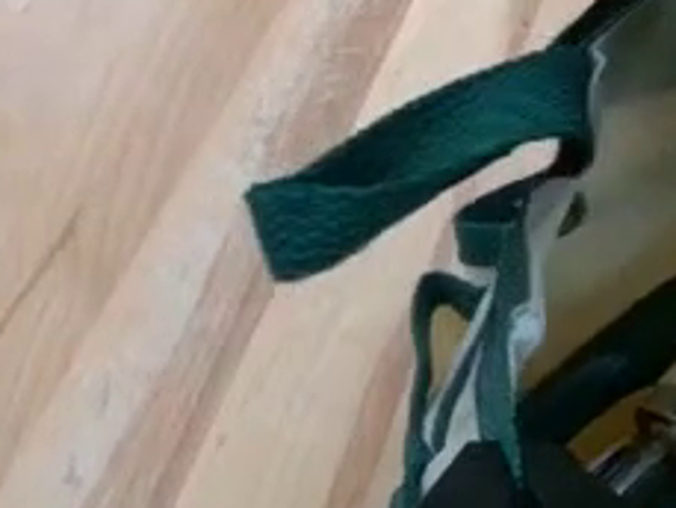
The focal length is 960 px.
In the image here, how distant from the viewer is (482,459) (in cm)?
9.8

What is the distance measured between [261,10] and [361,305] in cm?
14.2

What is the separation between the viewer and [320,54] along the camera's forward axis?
356mm

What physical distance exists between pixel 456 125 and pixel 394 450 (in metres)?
0.15

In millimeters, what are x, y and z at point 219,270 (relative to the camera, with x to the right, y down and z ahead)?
(-35, 5, 297)

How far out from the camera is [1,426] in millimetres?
267

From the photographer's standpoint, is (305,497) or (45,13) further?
(45,13)

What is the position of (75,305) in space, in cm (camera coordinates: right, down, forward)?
(-7.8, 1.6, 29.2)

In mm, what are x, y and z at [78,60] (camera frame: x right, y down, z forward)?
(-93, -69, 359)

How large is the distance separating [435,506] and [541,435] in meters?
0.06

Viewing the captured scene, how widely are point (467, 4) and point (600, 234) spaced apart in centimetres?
24.5

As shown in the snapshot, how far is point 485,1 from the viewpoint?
37.2cm

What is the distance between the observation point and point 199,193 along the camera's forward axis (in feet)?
1.04

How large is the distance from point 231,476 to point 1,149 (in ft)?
0.49

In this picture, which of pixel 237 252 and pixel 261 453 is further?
pixel 237 252

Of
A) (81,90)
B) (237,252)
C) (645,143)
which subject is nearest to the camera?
(645,143)

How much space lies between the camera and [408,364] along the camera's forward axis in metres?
0.27

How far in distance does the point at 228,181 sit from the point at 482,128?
20.2cm

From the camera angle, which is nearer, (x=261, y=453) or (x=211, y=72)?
(x=261, y=453)

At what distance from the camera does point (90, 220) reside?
12.28 inches

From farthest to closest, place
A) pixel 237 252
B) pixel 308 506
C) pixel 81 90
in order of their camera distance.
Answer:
1. pixel 81 90
2. pixel 237 252
3. pixel 308 506

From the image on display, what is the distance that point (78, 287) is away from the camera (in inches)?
11.64

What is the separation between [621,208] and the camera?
0.15 m
